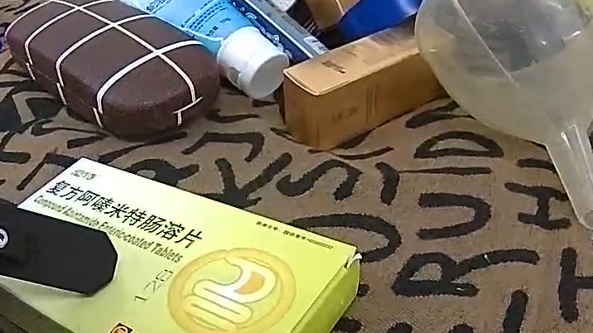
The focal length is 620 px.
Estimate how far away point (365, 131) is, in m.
0.256
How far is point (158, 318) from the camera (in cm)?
16.6
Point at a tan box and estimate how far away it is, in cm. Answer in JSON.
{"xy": [339, 94], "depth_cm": 24.2}
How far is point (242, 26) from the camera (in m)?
0.297
